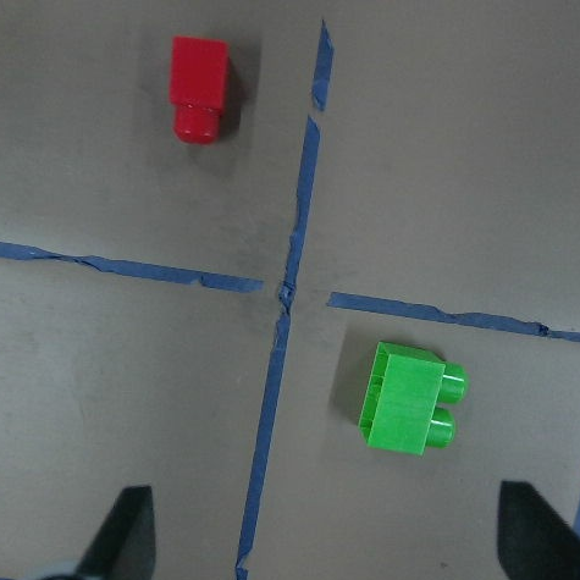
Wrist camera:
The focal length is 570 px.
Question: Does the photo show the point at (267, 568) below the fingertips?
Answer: Yes.

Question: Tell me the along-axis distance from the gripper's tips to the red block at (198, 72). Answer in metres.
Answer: Approximately 0.183m.

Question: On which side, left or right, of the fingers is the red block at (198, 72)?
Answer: I'm going with left.

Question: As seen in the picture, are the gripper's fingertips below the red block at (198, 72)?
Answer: Yes.

